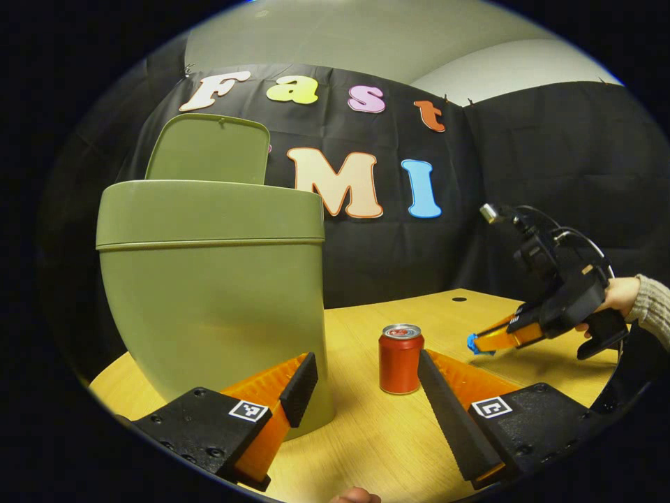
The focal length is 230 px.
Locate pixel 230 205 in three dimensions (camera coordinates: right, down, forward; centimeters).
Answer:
(-6.6, -3.3, 12.8)

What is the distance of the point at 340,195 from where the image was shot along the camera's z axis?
2.454ft

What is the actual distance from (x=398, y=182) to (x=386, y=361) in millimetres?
756

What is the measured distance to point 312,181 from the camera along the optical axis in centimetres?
72.1

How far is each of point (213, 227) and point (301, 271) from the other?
7.1 centimetres

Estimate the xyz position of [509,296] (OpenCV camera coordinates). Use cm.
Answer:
(77.7, 23.1, 76.5)

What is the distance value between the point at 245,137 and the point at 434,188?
79.7 centimetres

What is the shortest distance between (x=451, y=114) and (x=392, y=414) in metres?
1.369

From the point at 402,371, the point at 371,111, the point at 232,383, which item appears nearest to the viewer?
the point at 232,383

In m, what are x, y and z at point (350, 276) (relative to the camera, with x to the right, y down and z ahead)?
(0.051, 0.100, 0.768)

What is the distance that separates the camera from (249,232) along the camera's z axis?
0.137 metres

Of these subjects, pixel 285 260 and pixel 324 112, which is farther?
pixel 324 112

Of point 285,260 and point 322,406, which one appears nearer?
point 285,260

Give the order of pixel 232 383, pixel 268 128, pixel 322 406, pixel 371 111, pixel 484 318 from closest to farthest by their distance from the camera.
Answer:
pixel 232 383
pixel 322 406
pixel 484 318
pixel 268 128
pixel 371 111

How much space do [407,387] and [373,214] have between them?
2.149 feet

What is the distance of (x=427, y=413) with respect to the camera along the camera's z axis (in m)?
0.182

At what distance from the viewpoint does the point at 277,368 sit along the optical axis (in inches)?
4.47

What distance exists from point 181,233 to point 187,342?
0.083m

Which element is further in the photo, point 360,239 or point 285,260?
point 360,239

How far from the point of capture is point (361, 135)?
77.2cm

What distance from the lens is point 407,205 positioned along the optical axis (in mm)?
815

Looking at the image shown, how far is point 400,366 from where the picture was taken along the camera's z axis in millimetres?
222

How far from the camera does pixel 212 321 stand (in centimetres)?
12.9
